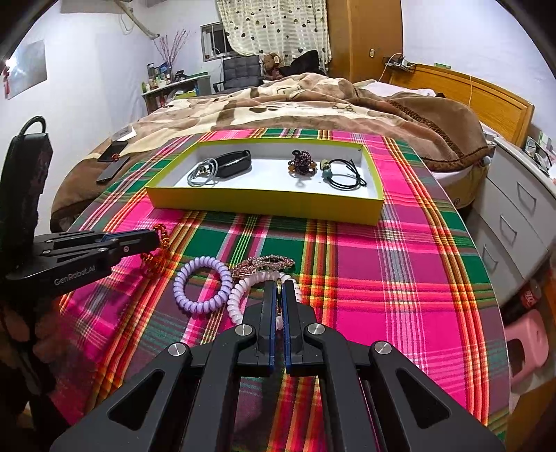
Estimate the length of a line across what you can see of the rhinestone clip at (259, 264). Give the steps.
True span ≈ 5.1 cm
Opposite edges: (230, 270), (290, 258)
Apparent span = √((290 − 230)² + (270 − 258)²) = 61 px
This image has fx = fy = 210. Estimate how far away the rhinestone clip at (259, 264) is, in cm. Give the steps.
Distance = focal length × true span ÷ apparent span = 210 × 5.1 ÷ 61 = 17.6 cm
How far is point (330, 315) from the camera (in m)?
0.144
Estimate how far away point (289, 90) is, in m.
1.111
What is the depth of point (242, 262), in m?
0.179
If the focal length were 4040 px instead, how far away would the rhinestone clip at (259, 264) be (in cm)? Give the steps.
Distance = focal length × true span ÷ apparent span = 4040 × 5.1 ÷ 61 = 337.8 cm
